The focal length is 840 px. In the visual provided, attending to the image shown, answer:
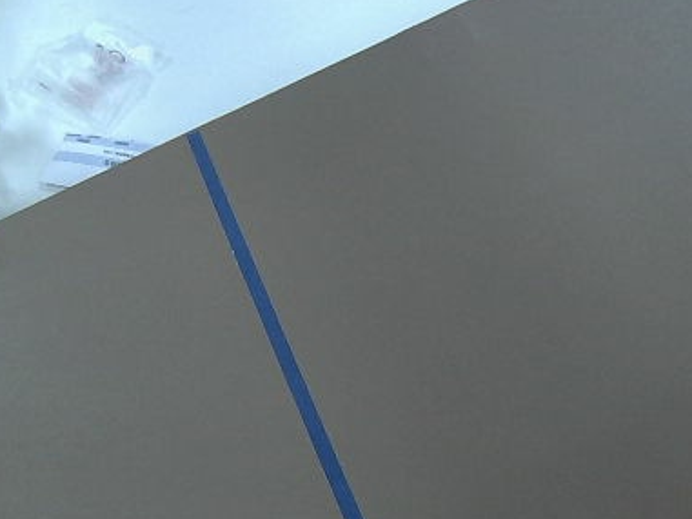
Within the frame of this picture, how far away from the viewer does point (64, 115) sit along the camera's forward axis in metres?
0.767

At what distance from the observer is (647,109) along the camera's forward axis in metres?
0.549

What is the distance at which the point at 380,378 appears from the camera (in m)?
0.510

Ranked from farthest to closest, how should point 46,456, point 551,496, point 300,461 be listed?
point 46,456
point 300,461
point 551,496

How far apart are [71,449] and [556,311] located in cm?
31.2

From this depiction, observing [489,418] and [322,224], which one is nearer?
[489,418]

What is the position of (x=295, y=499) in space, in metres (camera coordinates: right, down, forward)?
(-0.030, 0.141, 0.489)

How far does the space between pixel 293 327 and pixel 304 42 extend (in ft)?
1.033

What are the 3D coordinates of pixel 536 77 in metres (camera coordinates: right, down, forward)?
(0.131, -0.125, 0.577)

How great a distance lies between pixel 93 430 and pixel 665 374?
0.350m

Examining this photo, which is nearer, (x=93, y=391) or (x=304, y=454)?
(x=304, y=454)

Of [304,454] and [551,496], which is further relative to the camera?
[304,454]

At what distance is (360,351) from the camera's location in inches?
20.47

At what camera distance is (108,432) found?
0.531m

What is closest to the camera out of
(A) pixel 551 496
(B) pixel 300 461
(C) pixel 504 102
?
(A) pixel 551 496

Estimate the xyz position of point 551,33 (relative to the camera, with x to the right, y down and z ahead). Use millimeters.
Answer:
(143, -158, 590)

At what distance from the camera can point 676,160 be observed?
52.9cm

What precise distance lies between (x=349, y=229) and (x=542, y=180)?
0.425 feet

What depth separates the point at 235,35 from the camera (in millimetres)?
768

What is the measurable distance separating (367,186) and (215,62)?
26.1cm

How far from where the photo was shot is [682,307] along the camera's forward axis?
1.605 ft

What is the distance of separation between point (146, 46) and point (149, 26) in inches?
0.88

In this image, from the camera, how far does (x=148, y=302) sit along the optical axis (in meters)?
0.565
